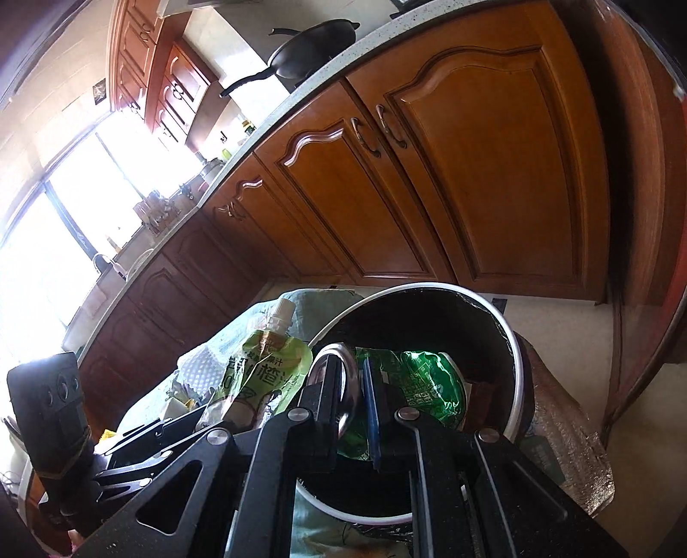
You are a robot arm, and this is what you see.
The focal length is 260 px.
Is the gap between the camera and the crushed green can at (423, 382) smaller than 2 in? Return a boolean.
false
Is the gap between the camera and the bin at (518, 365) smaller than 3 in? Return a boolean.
false
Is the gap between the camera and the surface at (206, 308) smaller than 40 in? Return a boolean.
false
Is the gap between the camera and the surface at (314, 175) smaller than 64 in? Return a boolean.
true
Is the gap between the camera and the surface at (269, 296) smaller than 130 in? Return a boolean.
true
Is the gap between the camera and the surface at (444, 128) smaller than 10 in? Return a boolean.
false
